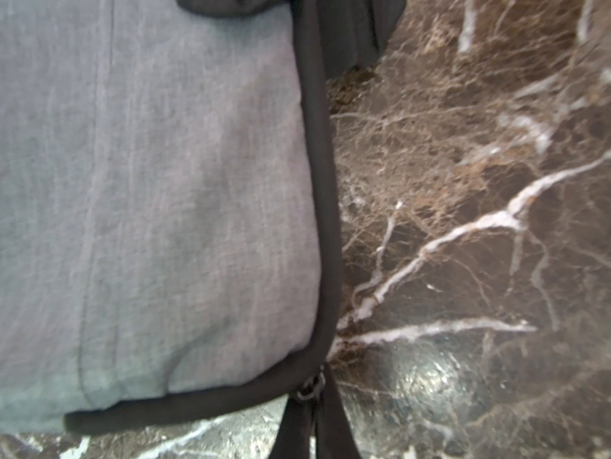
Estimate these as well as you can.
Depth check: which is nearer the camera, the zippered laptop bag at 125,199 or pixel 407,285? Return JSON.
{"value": "zippered laptop bag at 125,199"}
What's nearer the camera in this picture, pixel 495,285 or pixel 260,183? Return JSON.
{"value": "pixel 260,183"}
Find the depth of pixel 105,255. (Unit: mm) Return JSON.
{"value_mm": 78}
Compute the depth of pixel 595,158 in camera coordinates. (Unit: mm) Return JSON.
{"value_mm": 117}
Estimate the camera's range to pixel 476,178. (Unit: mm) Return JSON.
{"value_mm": 123}
